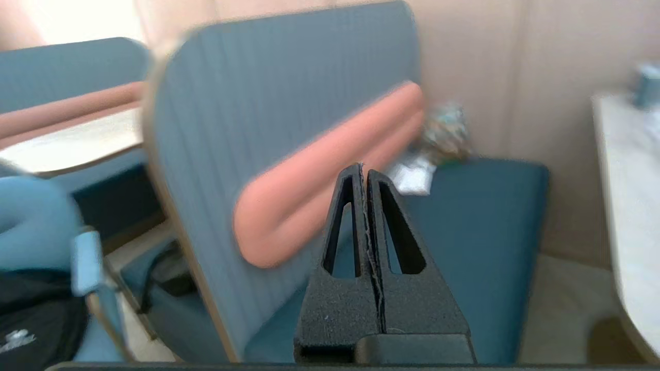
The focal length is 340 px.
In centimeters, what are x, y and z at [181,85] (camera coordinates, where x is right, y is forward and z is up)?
(-24.4, 55.2, 17.2)

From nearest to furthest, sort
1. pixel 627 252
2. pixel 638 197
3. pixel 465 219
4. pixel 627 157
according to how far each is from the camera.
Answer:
pixel 627 252 → pixel 638 197 → pixel 627 157 → pixel 465 219

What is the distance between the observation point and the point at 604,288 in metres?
1.328

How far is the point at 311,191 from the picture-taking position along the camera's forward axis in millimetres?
824

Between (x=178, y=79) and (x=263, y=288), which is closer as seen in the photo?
(x=178, y=79)

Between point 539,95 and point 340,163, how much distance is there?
0.951 meters

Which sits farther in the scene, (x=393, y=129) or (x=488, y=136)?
(x=488, y=136)

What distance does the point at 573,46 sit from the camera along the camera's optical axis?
1.197 m

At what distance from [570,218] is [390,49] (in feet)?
3.565

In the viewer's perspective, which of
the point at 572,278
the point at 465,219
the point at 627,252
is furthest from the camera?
the point at 572,278

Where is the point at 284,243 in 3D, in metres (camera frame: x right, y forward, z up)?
(-0.104, 0.767, -0.122)

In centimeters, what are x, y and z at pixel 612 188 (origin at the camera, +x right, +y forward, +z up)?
(52.6, 62.0, 0.4)

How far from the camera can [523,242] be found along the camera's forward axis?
956 mm

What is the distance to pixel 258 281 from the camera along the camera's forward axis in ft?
2.648

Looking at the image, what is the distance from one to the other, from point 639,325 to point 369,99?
35.11 inches

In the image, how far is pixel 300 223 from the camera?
0.801 metres

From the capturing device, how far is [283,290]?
0.886 meters

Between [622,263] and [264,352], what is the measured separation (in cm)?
69.4

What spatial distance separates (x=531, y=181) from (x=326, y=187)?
0.836 metres

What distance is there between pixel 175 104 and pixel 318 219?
1.411 feet

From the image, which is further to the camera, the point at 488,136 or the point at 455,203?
the point at 488,136

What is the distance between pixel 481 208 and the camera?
113.2 centimetres

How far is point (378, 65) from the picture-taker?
1.129m
